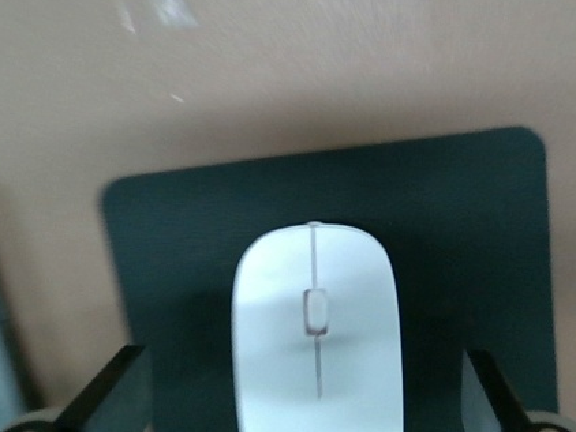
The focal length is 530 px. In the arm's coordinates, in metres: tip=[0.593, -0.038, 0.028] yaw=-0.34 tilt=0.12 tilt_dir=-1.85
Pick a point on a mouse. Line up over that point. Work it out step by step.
Mouse: pixel (314, 297)
Going straight down, the gripper lands at: (311, 331)
Error right in the picture ≈ 0.001 m
Error up in the picture ≈ 0.011 m
Picture right, in the arm's axes = (cos(yaw), sin(yaw)) = (cos(-0.34), sin(-0.34)) = (0.943, -0.333)
Picture up, in the arm's axes = (-sin(yaw), cos(yaw)) = (0.333, 0.943)
Move = error right × picture right + error up × picture up = 0.001 × (0.943, -0.333) + 0.011 × (0.333, 0.943) = (0.005, 0.010) m
New position = tip + move = (0.593, -0.038) + (0.005, 0.010) = (0.598, -0.028) m
Length of the move = √(0.005² + 0.010²) = 0.011 m
Already lined up (within 0.02 m)? 0.011 < 0.02, so yes
